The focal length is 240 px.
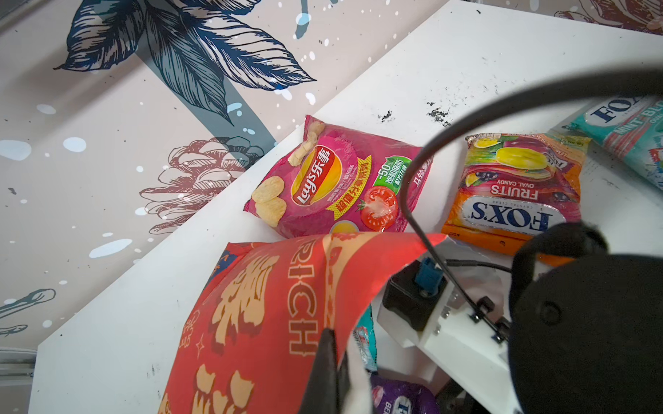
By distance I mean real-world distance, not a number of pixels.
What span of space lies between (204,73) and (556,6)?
2.230 feet

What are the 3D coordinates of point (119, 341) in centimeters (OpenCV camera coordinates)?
(-35.7, 21.2, 42.6)

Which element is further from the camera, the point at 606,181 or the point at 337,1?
the point at 337,1

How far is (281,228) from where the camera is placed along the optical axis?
35.6cm

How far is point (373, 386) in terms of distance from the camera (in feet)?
0.791

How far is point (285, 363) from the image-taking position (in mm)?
109

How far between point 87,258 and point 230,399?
526mm

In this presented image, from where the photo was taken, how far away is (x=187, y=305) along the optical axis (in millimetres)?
413

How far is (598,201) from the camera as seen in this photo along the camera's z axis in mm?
279

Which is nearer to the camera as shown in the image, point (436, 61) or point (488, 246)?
point (488, 246)

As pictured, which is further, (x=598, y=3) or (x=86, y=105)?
(x=598, y=3)

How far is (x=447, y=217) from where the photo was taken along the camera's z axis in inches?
13.06

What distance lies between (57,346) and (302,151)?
1.861ft

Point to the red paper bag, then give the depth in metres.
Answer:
[258, 327], 0.127 metres

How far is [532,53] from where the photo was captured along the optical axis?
0.407m

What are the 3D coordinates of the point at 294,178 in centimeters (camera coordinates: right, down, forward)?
(-6.0, -4.5, 40.6)

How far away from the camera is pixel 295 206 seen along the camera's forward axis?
14.34 inches

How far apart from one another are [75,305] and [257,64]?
0.569m
